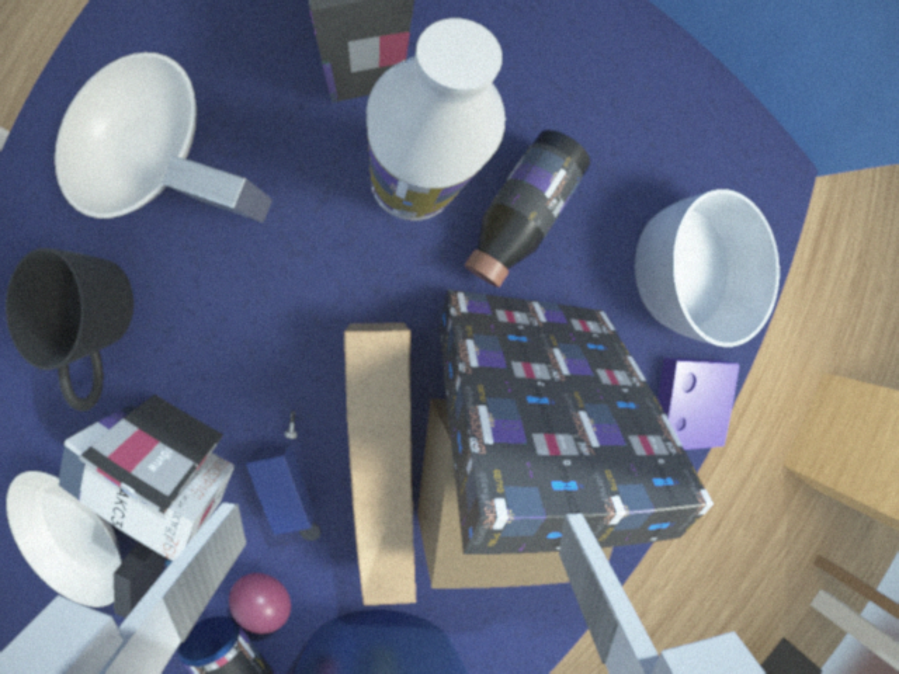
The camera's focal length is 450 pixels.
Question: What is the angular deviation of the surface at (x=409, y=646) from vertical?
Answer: ~6°

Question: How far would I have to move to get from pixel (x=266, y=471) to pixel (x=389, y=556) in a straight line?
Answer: ~11 cm

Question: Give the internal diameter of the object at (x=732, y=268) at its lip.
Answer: ~13 cm

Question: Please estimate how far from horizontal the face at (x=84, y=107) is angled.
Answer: ~67°

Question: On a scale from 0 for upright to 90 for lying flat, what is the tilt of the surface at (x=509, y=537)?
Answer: ~61°

